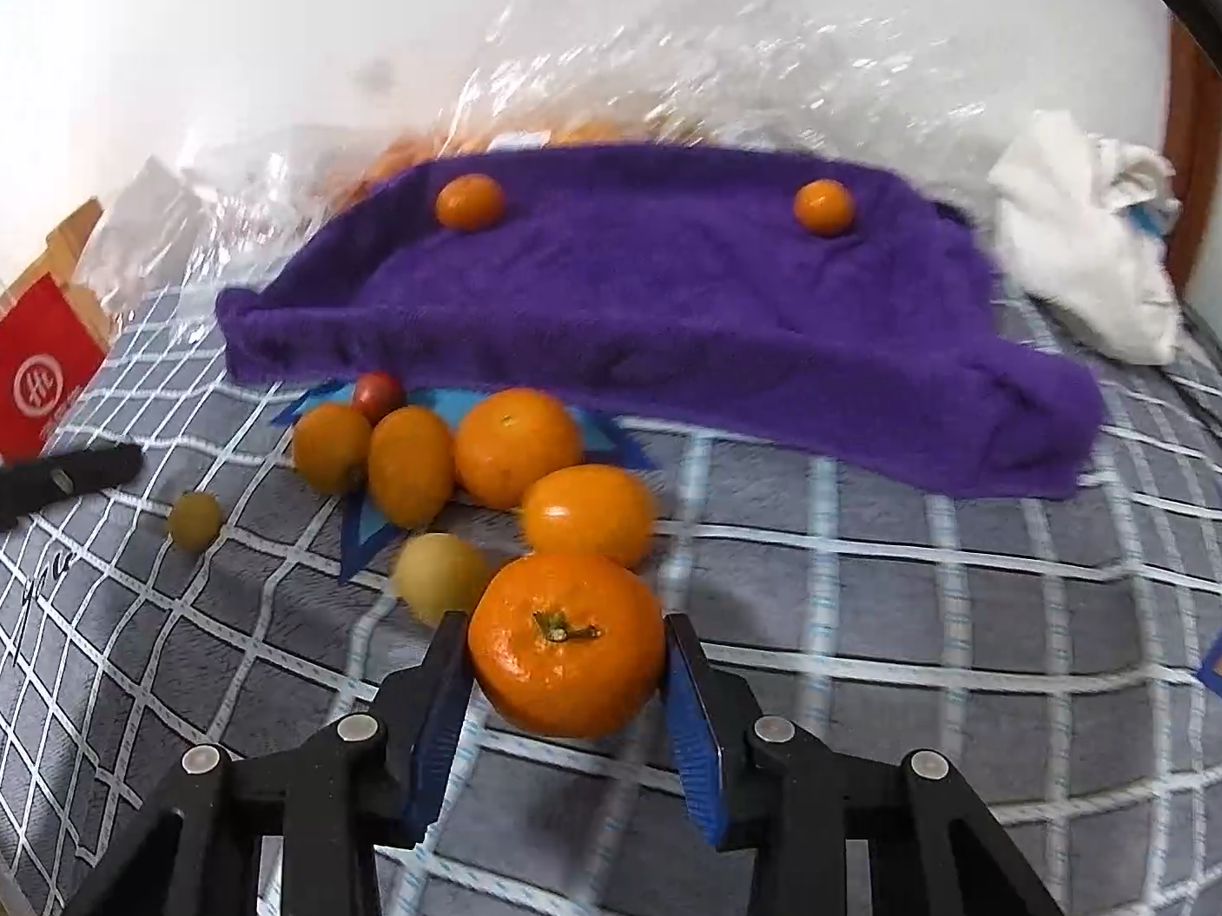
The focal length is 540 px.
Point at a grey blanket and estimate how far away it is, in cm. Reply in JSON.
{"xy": [860, 622], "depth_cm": 12.8}
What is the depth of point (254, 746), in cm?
13.1
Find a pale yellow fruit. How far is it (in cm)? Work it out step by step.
Position in the image: (439, 578)
Endpoints: (416, 620), (460, 538)
Size in pixels = sqrt((460 - 416)^2 + (620 - 538)^2) = 93 px
Physical size: about 2.6 cm
Depth = focal length * physical size / size in pixels = 540 * 2.6 / 93 = 15.1 cm
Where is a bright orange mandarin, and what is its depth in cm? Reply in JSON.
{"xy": [566, 645], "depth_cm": 9.6}
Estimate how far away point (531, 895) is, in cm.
9.9
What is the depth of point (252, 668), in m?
0.147
